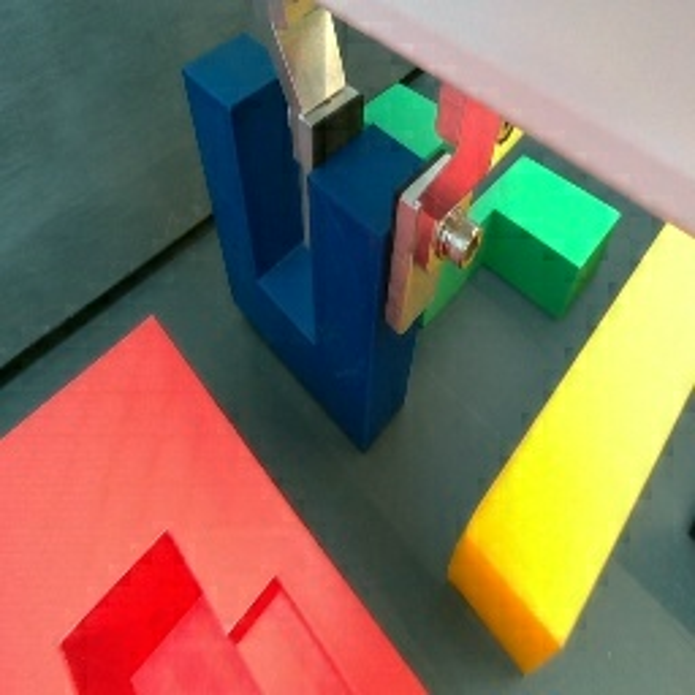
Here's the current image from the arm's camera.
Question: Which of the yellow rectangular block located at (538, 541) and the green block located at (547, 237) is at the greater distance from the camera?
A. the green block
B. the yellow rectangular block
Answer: A

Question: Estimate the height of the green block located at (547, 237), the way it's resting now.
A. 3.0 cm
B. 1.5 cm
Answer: A

